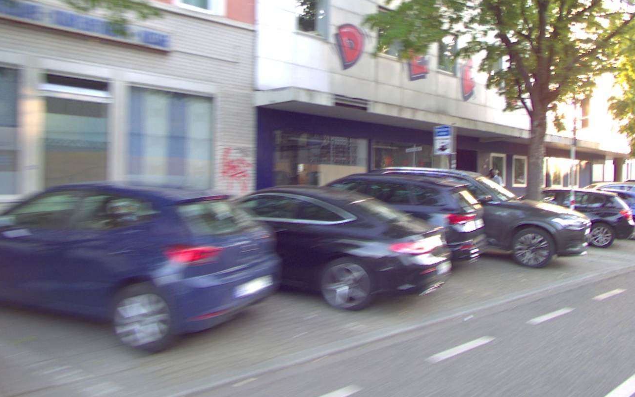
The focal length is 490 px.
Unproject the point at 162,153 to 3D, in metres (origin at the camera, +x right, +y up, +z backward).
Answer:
(-3.42, 0.96, -10.63)

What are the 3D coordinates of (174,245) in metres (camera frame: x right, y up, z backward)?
(-1.24, -0.39, -4.22)

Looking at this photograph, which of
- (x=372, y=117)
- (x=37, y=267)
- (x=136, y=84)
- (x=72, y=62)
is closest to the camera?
(x=37, y=267)

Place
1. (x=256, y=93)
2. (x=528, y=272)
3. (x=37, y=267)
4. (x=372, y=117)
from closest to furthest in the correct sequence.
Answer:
(x=37, y=267) → (x=528, y=272) → (x=256, y=93) → (x=372, y=117)

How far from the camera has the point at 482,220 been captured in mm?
8463

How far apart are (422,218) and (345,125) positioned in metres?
7.78

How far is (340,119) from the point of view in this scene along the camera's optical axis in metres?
13.9

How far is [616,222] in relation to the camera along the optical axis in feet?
41.7

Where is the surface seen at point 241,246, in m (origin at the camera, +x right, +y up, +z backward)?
(-0.73, -0.44, -4.64)

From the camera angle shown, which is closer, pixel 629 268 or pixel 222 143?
pixel 629 268

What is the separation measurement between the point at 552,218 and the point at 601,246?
4.29m

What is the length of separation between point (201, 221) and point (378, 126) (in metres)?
10.9

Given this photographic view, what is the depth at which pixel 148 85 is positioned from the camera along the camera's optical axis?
33.5 feet

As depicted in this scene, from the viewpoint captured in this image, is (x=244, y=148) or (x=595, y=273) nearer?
(x=595, y=273)

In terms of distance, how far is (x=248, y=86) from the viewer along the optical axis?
11.8 m

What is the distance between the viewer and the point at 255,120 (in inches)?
473

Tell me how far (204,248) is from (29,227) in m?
1.98

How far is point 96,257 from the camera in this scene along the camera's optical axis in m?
4.44

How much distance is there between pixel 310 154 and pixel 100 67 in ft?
36.8

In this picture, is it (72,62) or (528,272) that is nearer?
(528,272)

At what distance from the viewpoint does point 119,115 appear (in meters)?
9.82

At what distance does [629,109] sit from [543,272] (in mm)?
13016

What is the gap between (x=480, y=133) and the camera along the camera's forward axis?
17.9 meters
